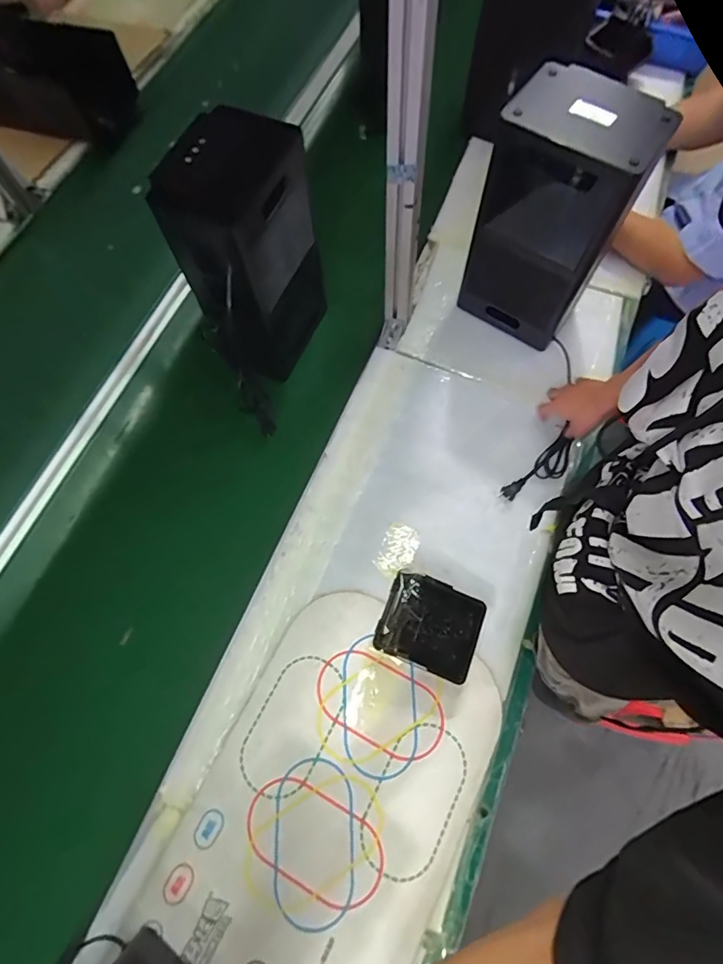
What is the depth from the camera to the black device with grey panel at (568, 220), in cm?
76.5
